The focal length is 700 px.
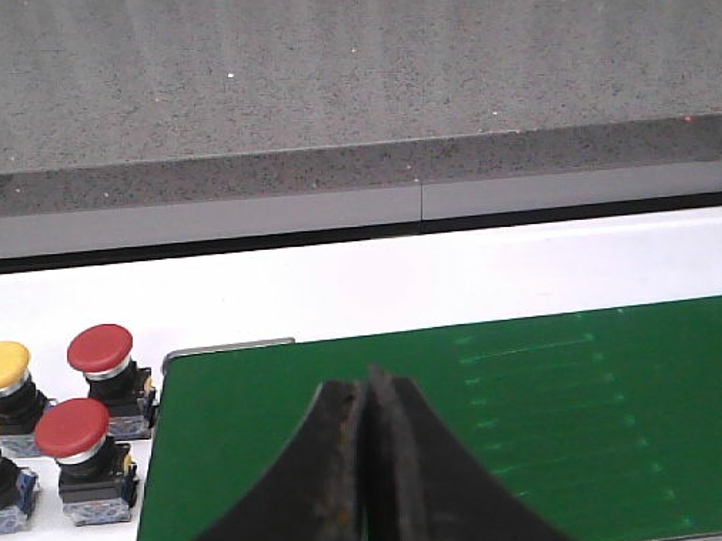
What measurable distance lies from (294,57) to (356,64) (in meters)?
0.066

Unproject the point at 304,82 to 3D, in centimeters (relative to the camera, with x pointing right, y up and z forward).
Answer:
(-5.2, 17.5, 64.8)

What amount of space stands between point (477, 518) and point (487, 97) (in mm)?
565

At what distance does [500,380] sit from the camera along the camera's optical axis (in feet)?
1.282

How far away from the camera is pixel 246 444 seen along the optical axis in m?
0.368

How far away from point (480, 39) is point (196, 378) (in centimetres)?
47.1

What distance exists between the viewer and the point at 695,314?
0.419m

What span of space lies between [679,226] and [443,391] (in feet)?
1.077

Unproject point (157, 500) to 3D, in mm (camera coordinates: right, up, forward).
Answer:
(-99, -112, 345)

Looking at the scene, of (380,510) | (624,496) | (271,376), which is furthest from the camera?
(271,376)

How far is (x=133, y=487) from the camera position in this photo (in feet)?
1.365

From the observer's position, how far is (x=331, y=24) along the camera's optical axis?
754 millimetres

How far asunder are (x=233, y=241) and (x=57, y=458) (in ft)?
0.923

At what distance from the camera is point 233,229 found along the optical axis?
607 millimetres

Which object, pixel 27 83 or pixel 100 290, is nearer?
pixel 100 290

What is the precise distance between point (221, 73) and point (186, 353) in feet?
1.148

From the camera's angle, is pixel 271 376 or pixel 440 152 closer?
pixel 271 376

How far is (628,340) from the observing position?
16.00 inches

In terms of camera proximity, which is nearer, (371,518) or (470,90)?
(371,518)

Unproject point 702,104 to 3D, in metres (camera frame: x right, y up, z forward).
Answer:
(0.275, 0.133, 0.565)

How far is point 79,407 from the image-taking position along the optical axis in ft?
1.265

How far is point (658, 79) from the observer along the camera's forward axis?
0.607 meters

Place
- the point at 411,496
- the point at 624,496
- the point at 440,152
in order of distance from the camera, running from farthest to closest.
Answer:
1. the point at 440,152
2. the point at 624,496
3. the point at 411,496
